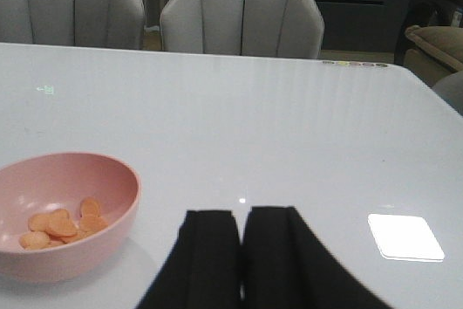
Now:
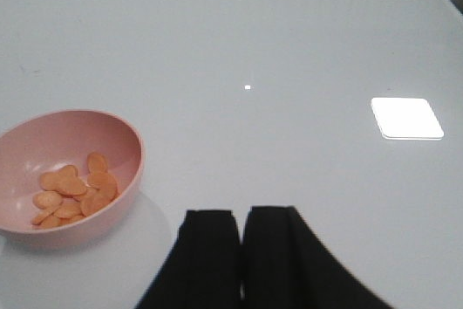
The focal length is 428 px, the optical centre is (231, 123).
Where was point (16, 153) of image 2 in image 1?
[10, 188]
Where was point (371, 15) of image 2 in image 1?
[364, 102]
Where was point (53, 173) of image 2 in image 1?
[44, 215]
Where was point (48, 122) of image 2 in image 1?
[47, 163]
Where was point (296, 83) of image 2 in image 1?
[293, 153]
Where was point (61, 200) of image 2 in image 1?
[49, 241]
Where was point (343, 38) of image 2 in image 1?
[337, 119]
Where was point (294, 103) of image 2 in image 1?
[291, 169]
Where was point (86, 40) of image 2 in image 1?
[92, 110]
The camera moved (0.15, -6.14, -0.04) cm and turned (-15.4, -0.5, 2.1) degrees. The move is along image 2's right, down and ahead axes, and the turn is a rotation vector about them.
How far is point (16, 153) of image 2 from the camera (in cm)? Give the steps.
Same point in image 1: (10, 188)
Lens distortion: small
Corrected for the turn = (10, 188) rotated by (15.4, 0.5, -2.1) degrees = (17, 80)
Shift in y = 80 − 153 = -73 px
Pixels from centre = 80 − 123 = -43 px
Depth = (focal length × move down − pixels from centre × move ahead) / shift = (428 × (-6.14) − (-43) × (-0.04)) / (-73) = (-2627.92 − 1.72) / (-73) = -2629.64 / (-73) = 36.0 cm
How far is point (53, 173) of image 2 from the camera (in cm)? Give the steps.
Same point in image 1: (44, 215)
Lens distortion: small
Corrected for the turn = (44, 215) rotated by (15.4, 0.5, -2.1) degrees = (54, 105)
Shift in y = 105 − 173 = -68 px
Pixels from centre = 105 − 123 = -18 px
Depth = (focal length × move down − pixels from centre × move ahead) / shift = (428 × (-6.14) − (-18) × (-0.04)) / (-68) = (-2627.92 − 0.72) / (-68) = -2628.64 / (-68) = 38.7 cm
